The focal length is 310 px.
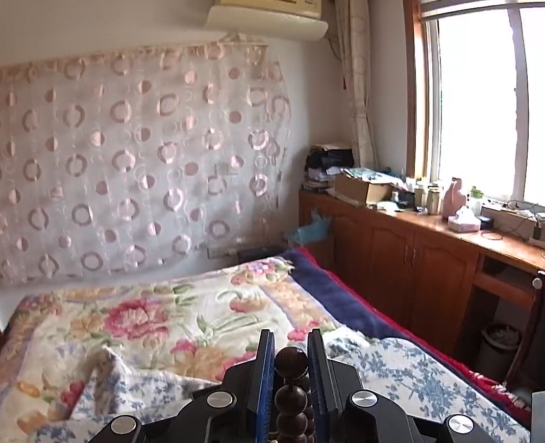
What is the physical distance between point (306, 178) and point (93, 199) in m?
1.57

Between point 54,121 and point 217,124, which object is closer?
point 54,121

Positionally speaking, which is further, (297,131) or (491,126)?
(297,131)

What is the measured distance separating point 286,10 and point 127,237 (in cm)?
191.8

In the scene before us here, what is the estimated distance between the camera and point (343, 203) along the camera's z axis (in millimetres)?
2007

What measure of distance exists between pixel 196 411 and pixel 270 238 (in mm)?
2325

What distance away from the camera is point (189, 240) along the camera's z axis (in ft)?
7.08

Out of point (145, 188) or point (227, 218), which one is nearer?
point (145, 188)

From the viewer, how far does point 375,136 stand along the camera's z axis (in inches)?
86.55

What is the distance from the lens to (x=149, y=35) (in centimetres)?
172.8

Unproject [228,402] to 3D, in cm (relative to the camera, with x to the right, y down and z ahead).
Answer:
(-1.2, 4.7, 7.3)

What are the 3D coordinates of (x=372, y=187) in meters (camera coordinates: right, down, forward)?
(0.595, -0.212, 1.811)

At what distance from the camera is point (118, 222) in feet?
6.27

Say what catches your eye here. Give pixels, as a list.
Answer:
- brown wooden bead bracelet [292,415]

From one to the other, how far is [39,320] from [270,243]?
1.71m

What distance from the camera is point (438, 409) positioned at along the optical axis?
0.35 meters

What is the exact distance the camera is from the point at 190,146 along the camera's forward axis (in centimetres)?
202.1

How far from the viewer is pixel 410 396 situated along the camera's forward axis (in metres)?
0.39
